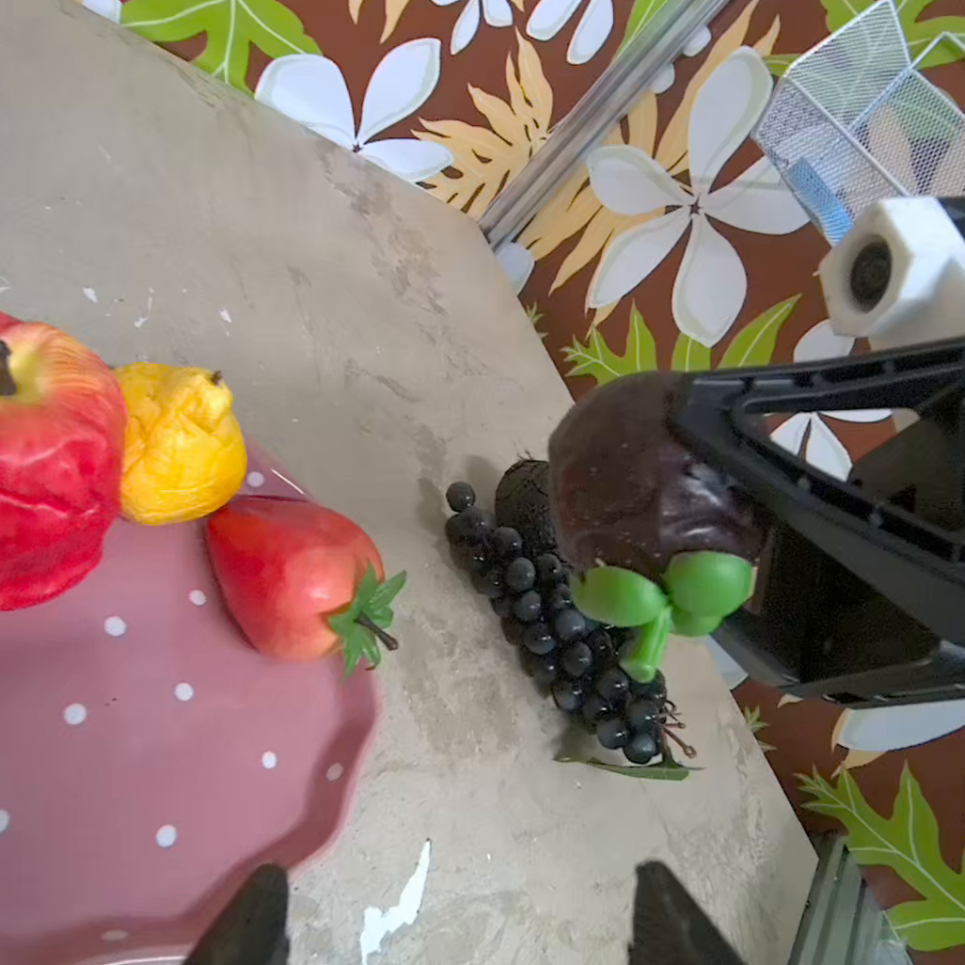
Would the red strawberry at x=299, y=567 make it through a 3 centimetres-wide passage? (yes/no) no
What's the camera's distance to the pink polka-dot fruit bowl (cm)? ~18.0 centimetres
